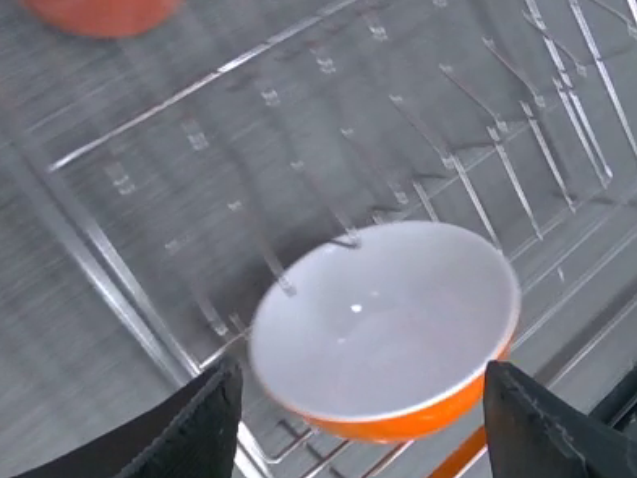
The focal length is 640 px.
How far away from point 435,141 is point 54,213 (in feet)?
0.69

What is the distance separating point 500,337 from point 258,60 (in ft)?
0.63

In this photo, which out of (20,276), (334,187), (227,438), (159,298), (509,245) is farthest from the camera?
(509,245)

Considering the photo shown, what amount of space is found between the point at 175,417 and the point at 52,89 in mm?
243

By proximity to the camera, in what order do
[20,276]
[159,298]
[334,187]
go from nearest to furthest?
[20,276] → [159,298] → [334,187]

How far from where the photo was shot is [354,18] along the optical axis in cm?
36.0

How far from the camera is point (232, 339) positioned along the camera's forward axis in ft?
1.09

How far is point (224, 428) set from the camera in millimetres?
128

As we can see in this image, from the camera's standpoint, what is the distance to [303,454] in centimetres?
34.6

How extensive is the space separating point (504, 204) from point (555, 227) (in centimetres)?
4.4

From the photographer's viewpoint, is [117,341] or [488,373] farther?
[117,341]

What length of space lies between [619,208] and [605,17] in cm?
13.2

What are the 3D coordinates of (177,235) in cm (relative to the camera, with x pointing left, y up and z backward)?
(6.9, 0.1, -32.3)

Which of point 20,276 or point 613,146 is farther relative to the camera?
point 613,146

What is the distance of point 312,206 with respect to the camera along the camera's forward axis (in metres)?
0.35

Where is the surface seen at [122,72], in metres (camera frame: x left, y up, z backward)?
(0.091, 0.078, -0.315)

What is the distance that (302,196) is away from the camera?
347mm

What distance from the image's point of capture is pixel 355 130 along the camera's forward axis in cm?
36.0

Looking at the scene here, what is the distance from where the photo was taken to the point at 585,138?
0.42m

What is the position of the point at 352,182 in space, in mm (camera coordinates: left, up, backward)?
(-20, 31, -359)

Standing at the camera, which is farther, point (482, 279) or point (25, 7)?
point (25, 7)

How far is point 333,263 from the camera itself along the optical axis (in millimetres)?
304

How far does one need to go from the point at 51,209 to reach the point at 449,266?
0.18 meters
